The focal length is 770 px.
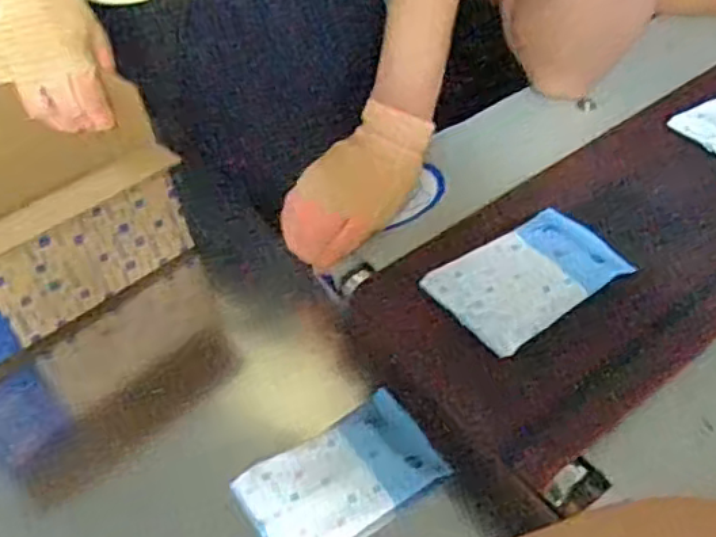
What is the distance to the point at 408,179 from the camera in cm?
63.1

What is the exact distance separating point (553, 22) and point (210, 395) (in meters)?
0.467

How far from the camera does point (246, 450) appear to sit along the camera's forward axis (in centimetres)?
77.8

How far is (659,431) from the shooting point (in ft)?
1.585

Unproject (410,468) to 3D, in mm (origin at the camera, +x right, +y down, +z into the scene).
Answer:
(38, 140, 541)

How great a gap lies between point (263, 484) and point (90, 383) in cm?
23.4

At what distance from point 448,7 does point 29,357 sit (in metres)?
0.442

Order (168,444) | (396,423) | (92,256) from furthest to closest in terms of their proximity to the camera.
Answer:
(168,444) → (92,256) → (396,423)

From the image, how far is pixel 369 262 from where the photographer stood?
1.913 ft

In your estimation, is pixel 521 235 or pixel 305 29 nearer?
pixel 521 235

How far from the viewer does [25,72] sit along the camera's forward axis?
2.044 ft

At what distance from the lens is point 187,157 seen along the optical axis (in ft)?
2.296

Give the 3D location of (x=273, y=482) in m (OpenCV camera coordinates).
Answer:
(-0.056, 0.146, 0.536)

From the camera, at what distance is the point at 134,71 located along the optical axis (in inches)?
25.95

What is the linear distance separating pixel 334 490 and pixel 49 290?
289 millimetres

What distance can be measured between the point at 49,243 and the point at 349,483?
0.971 ft

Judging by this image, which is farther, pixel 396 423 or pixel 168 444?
pixel 168 444

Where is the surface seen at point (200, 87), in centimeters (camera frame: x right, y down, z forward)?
(-13.1, -15.3, 66.9)

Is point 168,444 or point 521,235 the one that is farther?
point 168,444

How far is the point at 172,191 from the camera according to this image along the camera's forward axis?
0.674 m

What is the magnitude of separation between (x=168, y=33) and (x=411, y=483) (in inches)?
15.91

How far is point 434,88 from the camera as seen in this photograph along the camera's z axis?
0.627 metres

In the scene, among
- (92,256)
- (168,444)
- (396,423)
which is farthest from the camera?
(168,444)
